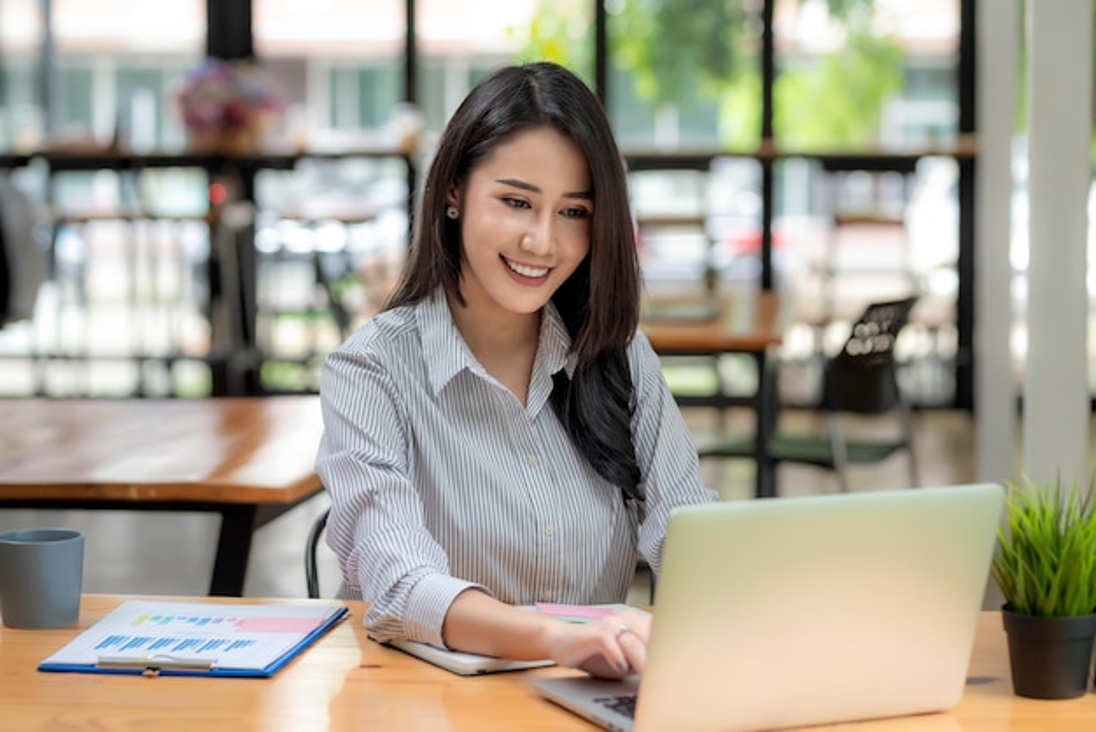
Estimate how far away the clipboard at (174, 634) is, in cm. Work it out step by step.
Endpoints: (39, 669), (347, 610)
Actual size: about 29.9 cm
Size in pixels = sqrt((347 - 39)^2 + (669 - 610)^2) = 314 px
Focal length: about 2850 px
Depth = focal length * actual size / size in pixels = 2850 * 29.9 / 314 = 271.4 cm
